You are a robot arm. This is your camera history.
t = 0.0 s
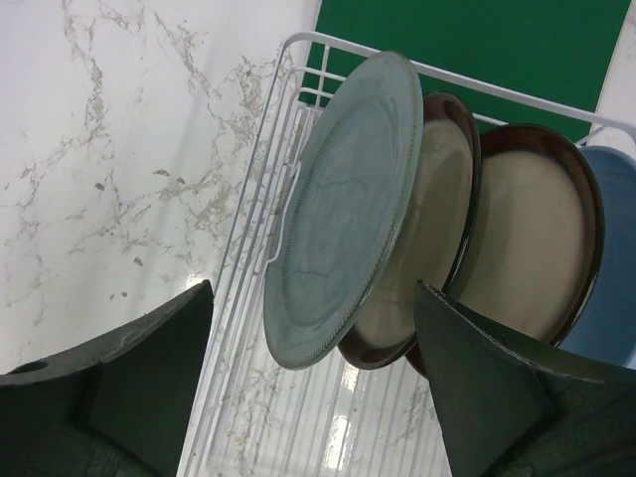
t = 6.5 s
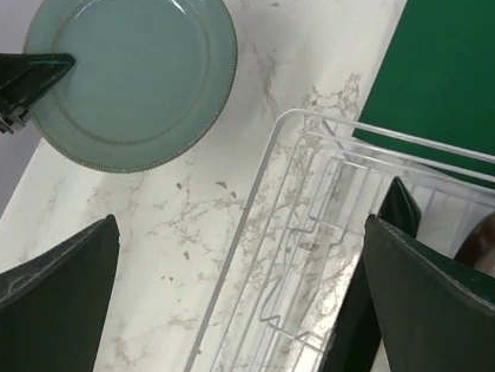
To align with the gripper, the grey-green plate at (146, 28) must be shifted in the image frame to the right.
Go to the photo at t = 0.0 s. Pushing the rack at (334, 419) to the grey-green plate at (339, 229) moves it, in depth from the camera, closer
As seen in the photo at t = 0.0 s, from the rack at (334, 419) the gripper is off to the left.
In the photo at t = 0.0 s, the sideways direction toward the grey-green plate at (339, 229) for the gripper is right.
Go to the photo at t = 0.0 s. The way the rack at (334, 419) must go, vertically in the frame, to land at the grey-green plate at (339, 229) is up.
